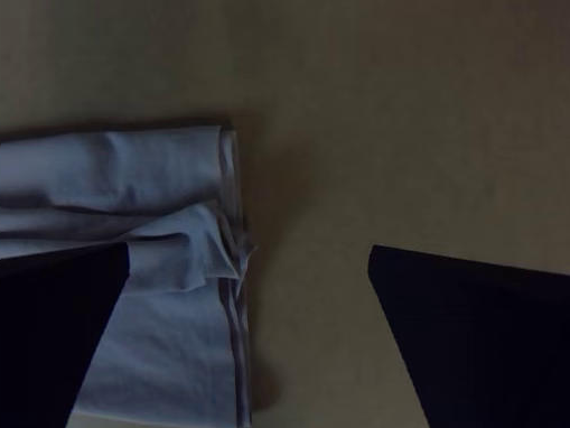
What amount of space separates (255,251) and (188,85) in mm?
107

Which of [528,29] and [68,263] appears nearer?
[68,263]

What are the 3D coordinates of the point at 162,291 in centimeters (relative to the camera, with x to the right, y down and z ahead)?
(-7.0, 4.7, 21.4)

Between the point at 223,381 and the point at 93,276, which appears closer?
the point at 93,276

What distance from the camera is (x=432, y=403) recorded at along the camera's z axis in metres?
0.080

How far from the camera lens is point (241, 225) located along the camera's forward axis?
0.721 ft

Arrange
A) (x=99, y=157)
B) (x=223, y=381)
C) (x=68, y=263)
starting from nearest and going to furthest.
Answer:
(x=68, y=263) < (x=99, y=157) < (x=223, y=381)

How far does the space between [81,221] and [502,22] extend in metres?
0.316

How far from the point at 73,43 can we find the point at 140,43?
0.050m

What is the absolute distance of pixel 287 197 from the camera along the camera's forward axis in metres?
0.225

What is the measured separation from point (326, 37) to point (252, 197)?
0.109m

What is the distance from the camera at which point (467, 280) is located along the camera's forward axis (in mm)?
68

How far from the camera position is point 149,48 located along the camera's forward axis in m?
0.213

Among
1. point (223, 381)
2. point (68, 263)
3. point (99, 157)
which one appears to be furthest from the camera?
point (223, 381)

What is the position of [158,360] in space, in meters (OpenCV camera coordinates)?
(-0.077, 0.096, 0.224)

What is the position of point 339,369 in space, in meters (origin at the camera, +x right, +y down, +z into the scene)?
(0.037, 0.102, 0.236)

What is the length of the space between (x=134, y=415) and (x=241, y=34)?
263 mm

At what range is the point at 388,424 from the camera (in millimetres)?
242

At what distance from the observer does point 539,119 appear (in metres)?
0.229

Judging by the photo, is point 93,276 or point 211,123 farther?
point 211,123

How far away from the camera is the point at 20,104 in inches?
8.28

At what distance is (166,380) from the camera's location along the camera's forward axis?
22.5cm

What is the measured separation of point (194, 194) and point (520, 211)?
8.53 inches
